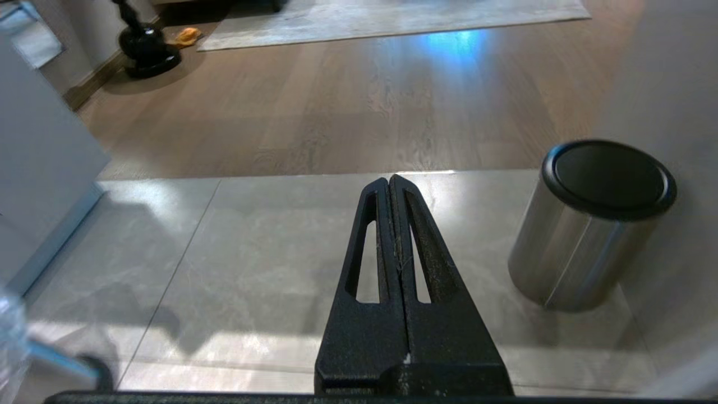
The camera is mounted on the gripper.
The black-topped steel cylinder appears at a camera distance of 0.604 metres.
Measured across, the black-topped steel cylinder comes to 0.221 metres.
A ruler laid along the black-topped steel cylinder would read about 0.356 metres.
